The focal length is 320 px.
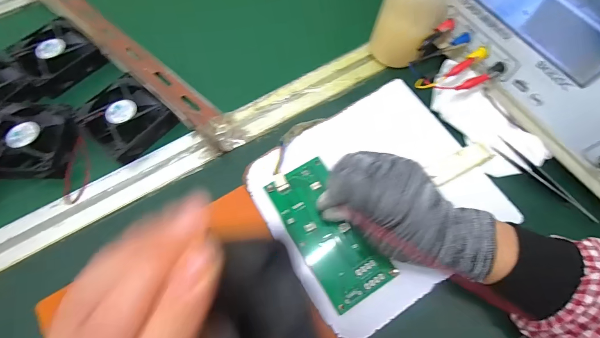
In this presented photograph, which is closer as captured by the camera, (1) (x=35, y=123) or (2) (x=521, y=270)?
(2) (x=521, y=270)

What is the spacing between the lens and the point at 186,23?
1.566 ft

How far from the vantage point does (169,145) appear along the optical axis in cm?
35.0

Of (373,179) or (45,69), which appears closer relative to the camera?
(373,179)

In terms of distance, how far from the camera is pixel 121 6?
0.425 meters

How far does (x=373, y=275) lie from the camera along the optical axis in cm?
28.4

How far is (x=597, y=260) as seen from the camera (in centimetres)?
24.0

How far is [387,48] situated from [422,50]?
0.165ft

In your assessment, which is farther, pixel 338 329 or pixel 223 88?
pixel 223 88

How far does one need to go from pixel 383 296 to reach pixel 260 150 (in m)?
0.192

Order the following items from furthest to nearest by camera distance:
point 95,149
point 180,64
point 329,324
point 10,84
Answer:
point 180,64 > point 10,84 > point 95,149 > point 329,324

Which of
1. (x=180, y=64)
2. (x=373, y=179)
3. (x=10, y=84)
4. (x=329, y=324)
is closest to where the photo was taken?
(x=373, y=179)

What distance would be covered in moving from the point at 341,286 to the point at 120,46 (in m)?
0.383

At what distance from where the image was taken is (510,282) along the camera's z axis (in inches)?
11.85

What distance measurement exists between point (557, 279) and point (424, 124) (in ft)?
0.598

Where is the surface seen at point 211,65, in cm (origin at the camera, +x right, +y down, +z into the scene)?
(-14.1, -16.6, 50.4)

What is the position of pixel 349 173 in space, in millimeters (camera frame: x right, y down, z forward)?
(40, 4, 254)

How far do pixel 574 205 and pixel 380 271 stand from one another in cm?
20.9

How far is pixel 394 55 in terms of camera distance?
0.374m

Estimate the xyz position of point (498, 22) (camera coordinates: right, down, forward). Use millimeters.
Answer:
(198, -146, 316)

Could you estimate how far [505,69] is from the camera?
1.097ft

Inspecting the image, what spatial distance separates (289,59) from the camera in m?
0.558

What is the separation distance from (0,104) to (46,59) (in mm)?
70
